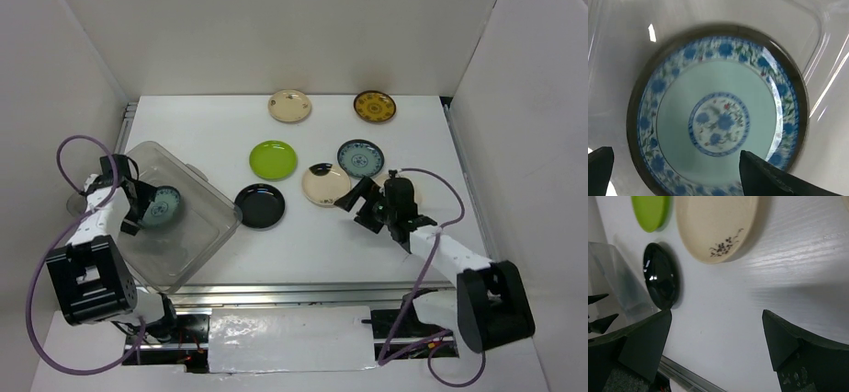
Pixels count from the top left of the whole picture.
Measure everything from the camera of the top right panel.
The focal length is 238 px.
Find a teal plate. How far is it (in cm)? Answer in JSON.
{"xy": [717, 119], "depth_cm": 19.8}
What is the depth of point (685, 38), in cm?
17.2
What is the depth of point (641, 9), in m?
0.168
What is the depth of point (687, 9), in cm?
17.4
